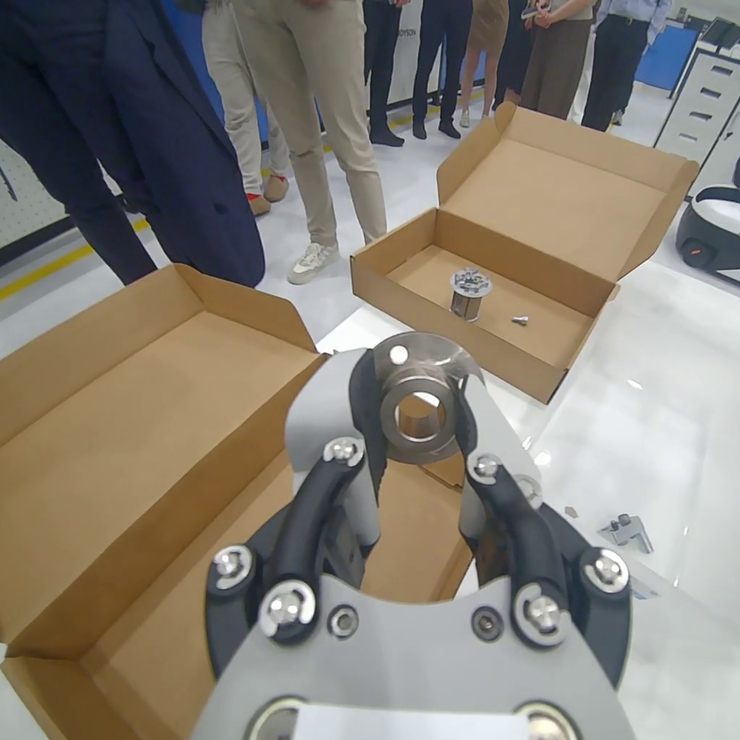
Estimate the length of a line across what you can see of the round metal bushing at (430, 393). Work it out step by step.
Physical size ≈ 5.1 cm
Edges: (424, 332), (438, 460)
Apparent size = sqrt((438 - 424)^2 + (460 - 332)^2) = 129 px
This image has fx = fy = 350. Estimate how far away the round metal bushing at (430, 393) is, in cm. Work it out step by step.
Distance = focal length * physical size / apparent size = 350 * 5.1 / 129 = 13.8 cm
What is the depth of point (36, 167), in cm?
78.5
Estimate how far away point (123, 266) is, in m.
1.113
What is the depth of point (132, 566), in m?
0.247
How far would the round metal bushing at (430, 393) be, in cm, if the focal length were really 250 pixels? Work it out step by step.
Distance = focal length * physical size / apparent size = 250 * 5.1 / 129 = 9.9 cm
